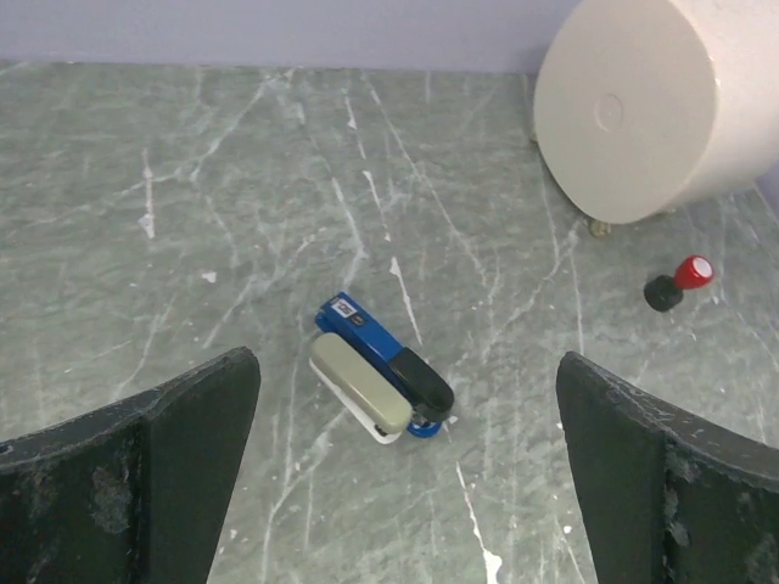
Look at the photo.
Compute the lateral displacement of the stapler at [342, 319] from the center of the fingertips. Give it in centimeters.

Maybe 6.9cm to the left.

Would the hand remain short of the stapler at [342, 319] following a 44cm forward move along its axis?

nope

